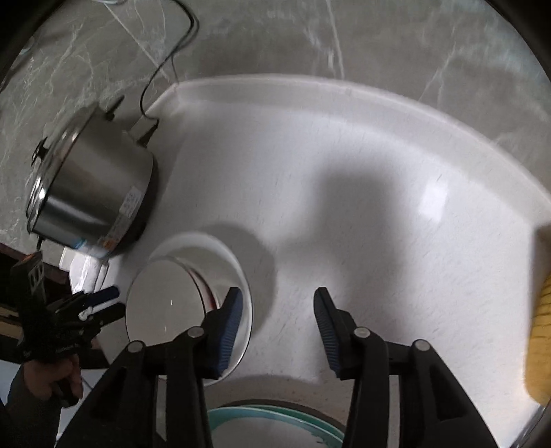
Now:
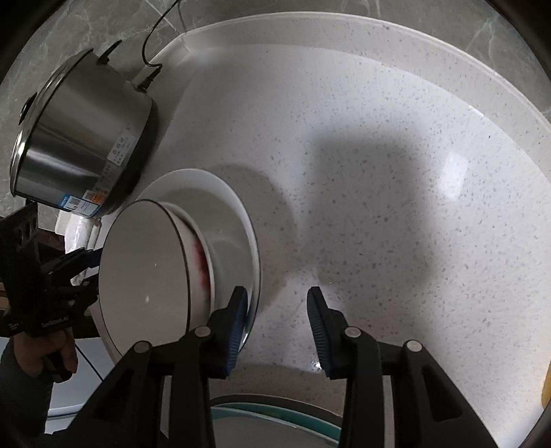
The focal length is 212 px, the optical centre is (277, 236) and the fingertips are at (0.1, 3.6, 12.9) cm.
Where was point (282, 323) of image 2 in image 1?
[271, 343]
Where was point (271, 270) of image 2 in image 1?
[260, 304]
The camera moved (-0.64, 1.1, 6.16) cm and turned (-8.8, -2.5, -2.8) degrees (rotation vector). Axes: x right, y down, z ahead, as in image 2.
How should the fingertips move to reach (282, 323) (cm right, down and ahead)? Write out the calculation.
In image 1: (271, 343)
Lens distortion: too large to triangulate
Depth by eye ≈ 16.4 cm
Right of the camera ≈ 0.5 cm
Down from the camera ≈ 7.2 cm
Offset = (right, down, depth) - fingertips = (0.5, 7.2, 16.4) - (0.1, 3.6, 12.9) = (0.4, 3.6, 3.5) cm
Between the fingers? no
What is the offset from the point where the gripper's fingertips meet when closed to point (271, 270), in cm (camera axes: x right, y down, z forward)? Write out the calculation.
In image 1: (260, 304)
Lens distortion: small
With the camera's turn undone = (260, 304) rotated by (8.8, 2.5, 2.8) degrees = (267, 269)
Shift in x = 267 - 271 = -4 px, too small to triangulate
Depth by eye ≈ 17.6 cm
Right of the camera = (x - centre x) × depth / focal length = (271 - 277) × 17.6 / 212 = -0.5 cm
Down from the camera = (y - centre y) × depth / focal length = (270 - 236) × 17.6 / 212 = 2.8 cm
Offset = (right, down, depth) - fingertips = (-0.5, 2.8, 17.6) - (0.1, 3.6, 12.9) = (-0.6, -0.8, 4.7) cm
Between the fingers? no
